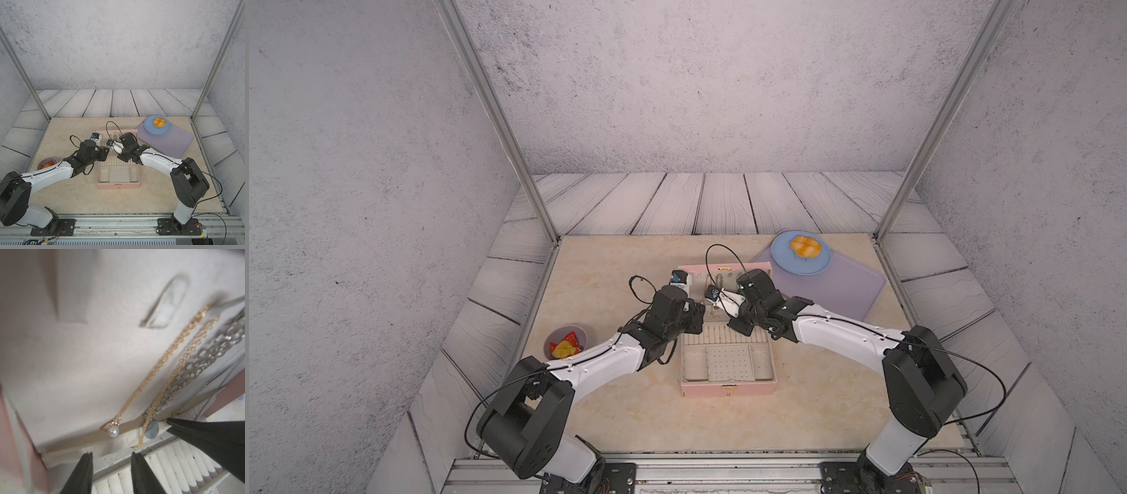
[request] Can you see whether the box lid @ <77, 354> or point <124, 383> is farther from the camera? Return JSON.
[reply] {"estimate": "point <124, 383>"}
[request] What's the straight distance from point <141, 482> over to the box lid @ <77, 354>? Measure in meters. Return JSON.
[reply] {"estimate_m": 0.065}
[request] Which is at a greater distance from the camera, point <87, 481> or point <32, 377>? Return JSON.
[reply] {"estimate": "point <87, 481>"}
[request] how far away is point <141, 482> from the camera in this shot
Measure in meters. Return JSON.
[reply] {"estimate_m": 0.067}
